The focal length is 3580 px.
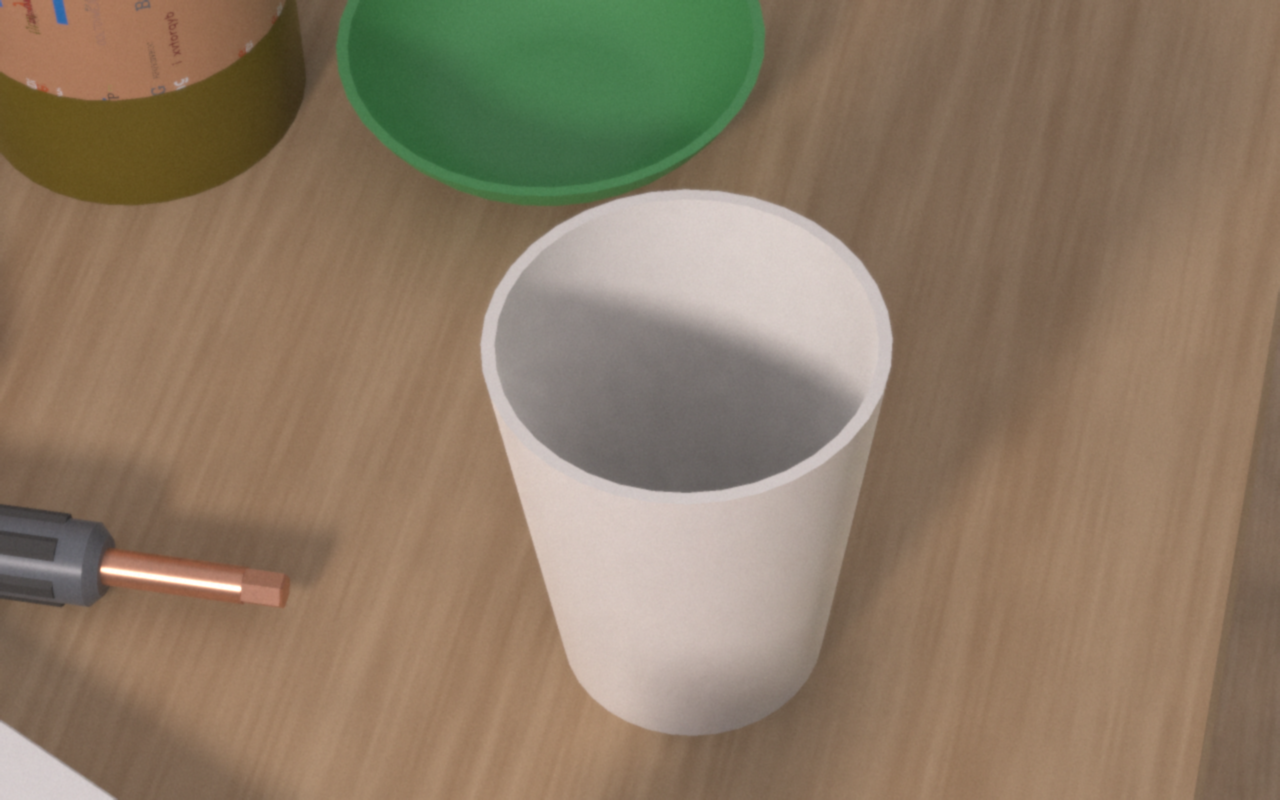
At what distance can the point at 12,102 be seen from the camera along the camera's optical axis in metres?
0.932

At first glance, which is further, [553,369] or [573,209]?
[573,209]

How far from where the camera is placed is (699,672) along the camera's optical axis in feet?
2.661

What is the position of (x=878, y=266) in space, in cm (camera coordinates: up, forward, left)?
(3.5, 92.9, -6.2)

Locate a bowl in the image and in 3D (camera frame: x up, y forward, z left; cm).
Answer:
[548,88], at (8.4, 96.7, 2.5)

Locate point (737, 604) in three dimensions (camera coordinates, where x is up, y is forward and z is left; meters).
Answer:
(-0.045, 0.787, -0.021)

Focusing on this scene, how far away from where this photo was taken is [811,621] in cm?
81.7

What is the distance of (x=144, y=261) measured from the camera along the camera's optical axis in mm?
936

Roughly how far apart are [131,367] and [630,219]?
0.171 metres

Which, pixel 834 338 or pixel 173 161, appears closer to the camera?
pixel 834 338

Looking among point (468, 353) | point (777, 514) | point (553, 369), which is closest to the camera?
point (777, 514)

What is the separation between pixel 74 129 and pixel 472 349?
0.391 feet

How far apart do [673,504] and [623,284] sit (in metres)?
0.084

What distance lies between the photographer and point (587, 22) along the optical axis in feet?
3.220

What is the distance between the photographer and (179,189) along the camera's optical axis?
94.7 cm

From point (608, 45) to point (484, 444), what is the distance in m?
0.139

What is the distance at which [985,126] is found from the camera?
3.147 feet

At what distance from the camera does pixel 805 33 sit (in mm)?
983
